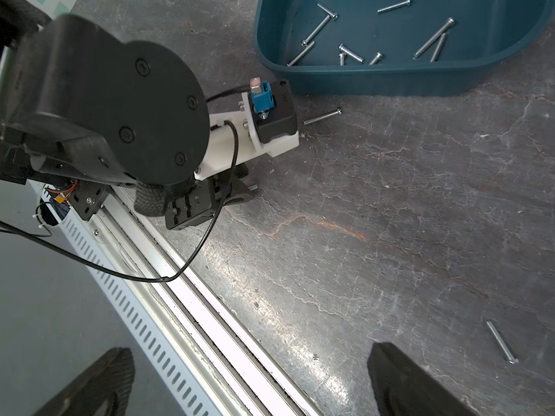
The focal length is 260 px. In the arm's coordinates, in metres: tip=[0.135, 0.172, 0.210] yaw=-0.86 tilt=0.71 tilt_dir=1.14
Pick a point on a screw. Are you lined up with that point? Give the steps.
Screw: at (511, 357)
Spot straight below the gripper: (314, 303)
Error right in the image ≈ 0.163 m
Error up in the image ≈ -0.035 m
Image right, in the arm's axes = (cos(yaw), sin(yaw)) = (cos(-0.86), sin(-0.86)) = (0.652, -0.758)
Image up, in the arm's axes = (-sin(yaw), cos(yaw)) = (0.758, 0.652)
Move = error right × image right + error up × image up = 0.163 × (0.652, -0.758) + (-0.035) × (0.758, 0.652) = (0.080, -0.146) m
New position = tip + move = (0.135, 0.172) + (0.080, -0.146) = (0.215, 0.026) m
Length of the move = √(0.080² + (-0.146)²) = 0.166 m
Lined up (within 0.02 m)? 0.166 ≥ 0.02, so no
